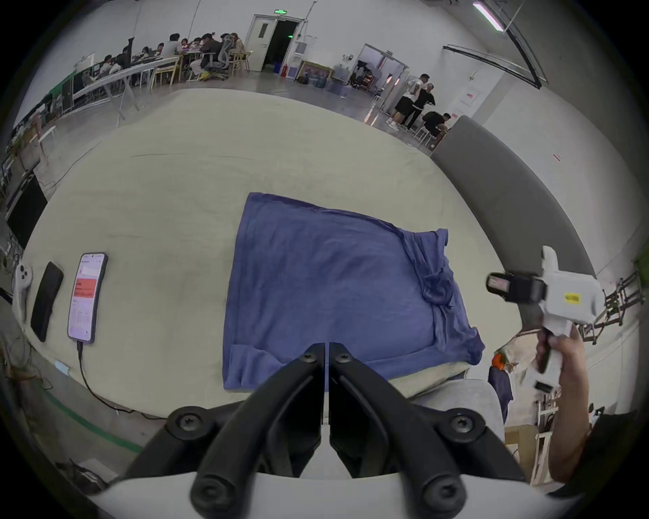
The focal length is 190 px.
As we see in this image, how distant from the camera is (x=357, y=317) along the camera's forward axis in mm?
328

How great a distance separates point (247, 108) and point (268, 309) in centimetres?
90.2

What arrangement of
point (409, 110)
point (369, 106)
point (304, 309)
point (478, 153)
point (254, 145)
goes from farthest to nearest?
point (369, 106) → point (409, 110) → point (478, 153) → point (254, 145) → point (304, 309)

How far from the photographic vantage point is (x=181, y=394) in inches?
6.60

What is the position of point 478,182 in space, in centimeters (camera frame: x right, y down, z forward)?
(100.3, -50.3, 92.5)

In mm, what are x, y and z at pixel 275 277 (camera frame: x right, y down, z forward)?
(-82, 29, 310)

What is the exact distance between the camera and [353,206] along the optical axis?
19.31 inches

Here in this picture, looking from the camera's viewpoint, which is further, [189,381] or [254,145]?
[254,145]

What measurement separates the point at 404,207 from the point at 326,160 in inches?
11.92

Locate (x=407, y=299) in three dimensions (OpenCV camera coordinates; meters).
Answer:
(0.181, 0.087, 0.390)

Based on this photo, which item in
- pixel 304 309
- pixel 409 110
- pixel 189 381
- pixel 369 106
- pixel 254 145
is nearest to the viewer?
pixel 189 381

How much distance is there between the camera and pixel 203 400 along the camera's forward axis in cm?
17.7

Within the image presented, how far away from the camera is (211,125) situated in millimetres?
492

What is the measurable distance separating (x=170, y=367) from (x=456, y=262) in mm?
782

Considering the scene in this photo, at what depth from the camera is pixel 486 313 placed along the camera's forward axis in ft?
1.647

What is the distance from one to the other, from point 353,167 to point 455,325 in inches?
22.91

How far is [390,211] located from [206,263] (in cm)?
50.2

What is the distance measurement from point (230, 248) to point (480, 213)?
132.7 cm

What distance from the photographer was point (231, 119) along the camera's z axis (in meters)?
0.553

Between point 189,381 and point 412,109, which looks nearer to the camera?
point 189,381

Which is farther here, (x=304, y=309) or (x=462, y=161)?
(x=462, y=161)

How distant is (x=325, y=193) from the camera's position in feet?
1.571

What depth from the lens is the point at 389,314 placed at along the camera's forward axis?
1.162 feet
